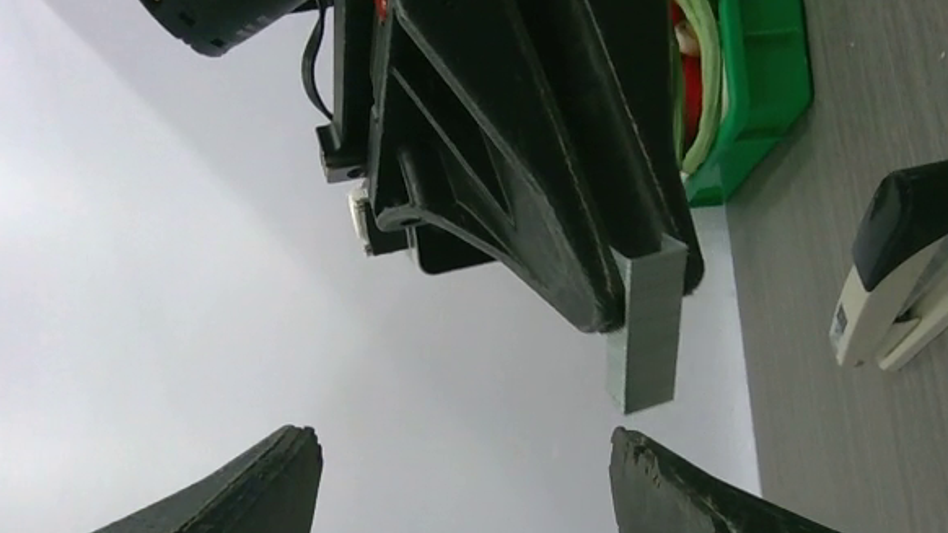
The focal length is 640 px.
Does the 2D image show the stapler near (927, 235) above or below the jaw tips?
The stapler near (927, 235) appears above the jaw tips in the 2D image.

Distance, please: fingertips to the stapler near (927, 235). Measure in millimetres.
I estimate 235mm.

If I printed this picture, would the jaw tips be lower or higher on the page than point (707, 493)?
The jaw tips are higher in the picture.

